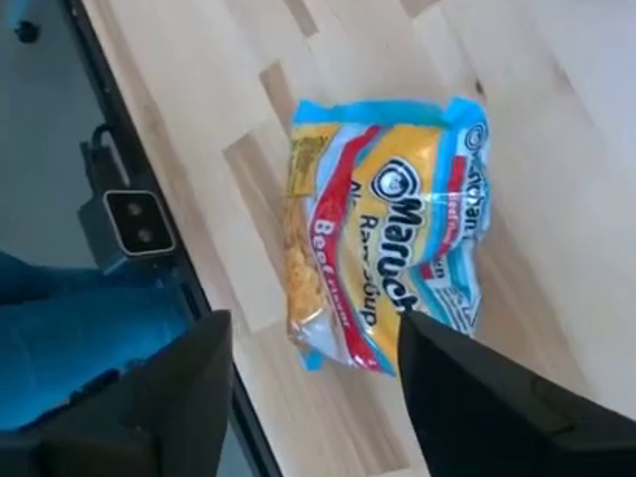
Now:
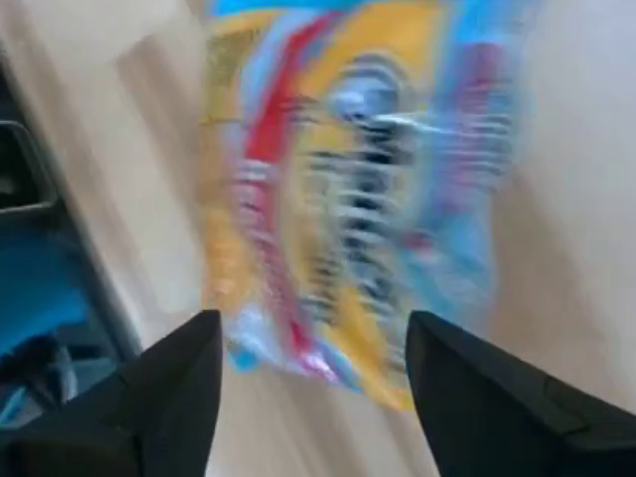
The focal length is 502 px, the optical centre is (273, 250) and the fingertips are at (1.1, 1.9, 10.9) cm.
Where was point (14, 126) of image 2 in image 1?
[149, 194]
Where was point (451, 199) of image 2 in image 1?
[449, 245]
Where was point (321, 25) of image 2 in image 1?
[365, 137]
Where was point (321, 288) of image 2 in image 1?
[367, 304]
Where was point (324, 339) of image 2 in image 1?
[369, 341]
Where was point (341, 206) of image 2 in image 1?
[379, 250]
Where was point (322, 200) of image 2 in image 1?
[367, 246]
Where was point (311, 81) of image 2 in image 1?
[359, 172]
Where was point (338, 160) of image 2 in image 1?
[376, 221]
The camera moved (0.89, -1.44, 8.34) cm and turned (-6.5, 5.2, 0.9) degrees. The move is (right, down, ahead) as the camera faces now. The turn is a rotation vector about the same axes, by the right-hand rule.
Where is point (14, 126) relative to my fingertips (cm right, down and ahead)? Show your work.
Match in image 1: (149, 194)
Lens distortion: small
Without the rotation = (149, 194) rotated by (6.5, -5.2, -0.9) degrees = (95, 135)
Disparity in x = 95 - 14 = 81 px
Pixels from centre = 95 - 273 = -178 px
Depth = (focal length * move right - pixels from centre * move ahead) / disparity = (502 * 0.89 - (-178) * 8.34) / 81 = (446.78 - (-1484.52)) / 81 = 1931.3 / 81 = 23.8 cm
Right of the camera ≈ -12.4 cm
Down from the camera ≈ -6.0 cm
From the fingertips = (right, down, depth) - fingertips = (-12.4, -6.0, 23.8) - (1.1, 1.9, 10.9) = (-13.5, -7.9, 12.9) cm
If I closed now, would that point be between the fingertips? no
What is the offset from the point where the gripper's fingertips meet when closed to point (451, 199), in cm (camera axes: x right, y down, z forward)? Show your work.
Match in image 1: (449, 245)
Lens distortion: small
Without the rotation = (449, 245) rotated by (6.5, -5.2, -0.9) degrees = (400, 186)
Disparity in x = 400 - 451 = -51 px
Pixels from centre = 400 - 273 = 127 px
Depth = (focal length * move right - pixels from centre * move ahead) / disparity = (502 * 0.89 - 127 * 8.34) / (-51) = (446.78 - 1059.18) / (-51) = -612.4 / (-51) = 12.0 cm
Right of the camera = (x - centre x) * depth / focal length = (451 - 273) * 12.0 / 502 = 4.3 cm
Down from the camera = (y - centre y) * depth / focal length = (199 - 250) * 12.0 / 502 = -1.2 cm
From the fingertips = (right, down, depth) - fingertips = (4.3, -1.2, 12.0) - (1.1, 1.9, 10.9) = (3.2, -3.1, 1.1) cm
If I closed now, would that point be between the fingertips? no
